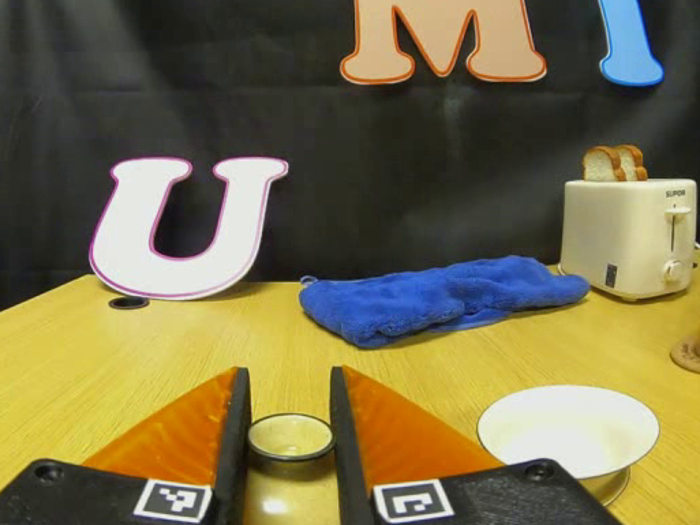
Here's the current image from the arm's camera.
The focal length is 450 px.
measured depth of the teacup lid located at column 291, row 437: 12.5 centimeters
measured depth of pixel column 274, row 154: 63.3 centimeters
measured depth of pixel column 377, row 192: 65.5 centimeters
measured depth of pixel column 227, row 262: 57.8 centimeters
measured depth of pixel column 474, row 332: 43.3 centimeters
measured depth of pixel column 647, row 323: 38.3 centimeters
